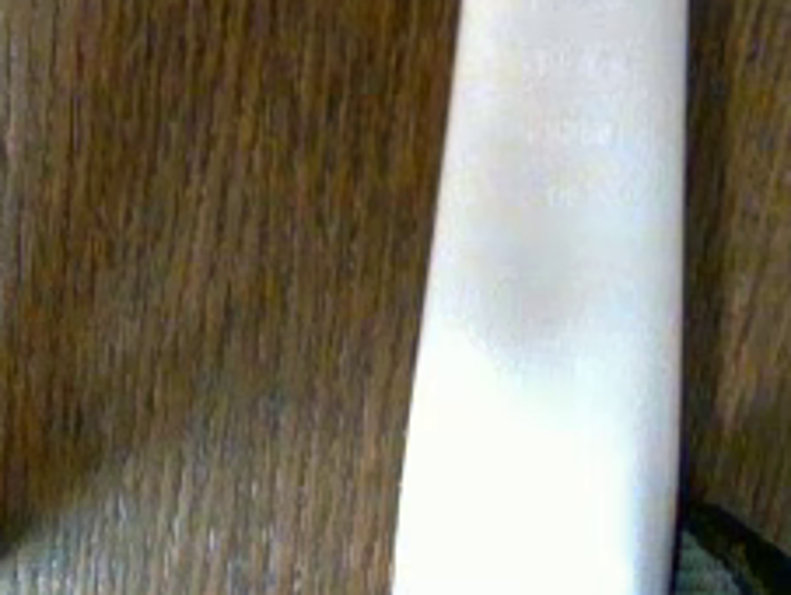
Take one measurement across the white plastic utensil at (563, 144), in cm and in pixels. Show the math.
Physical size ~ 1.6 cm
Endpoints: (450, 137), (680, 153)
Size in pixels = sqrt((680 - 450)**2 + (153 - 137)**2) = 231 px
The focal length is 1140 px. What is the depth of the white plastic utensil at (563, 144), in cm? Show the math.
Distance = focal length * physical size / size in pixels = 1140 * 1.6 / 231 = 7.9 cm
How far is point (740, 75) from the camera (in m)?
0.078
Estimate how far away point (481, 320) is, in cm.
8.3
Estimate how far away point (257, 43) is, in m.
0.078
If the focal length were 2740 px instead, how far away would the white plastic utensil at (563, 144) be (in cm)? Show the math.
Distance = focal length * physical size / size in pixels = 2740 * 1.6 / 231 = 19.0 cm
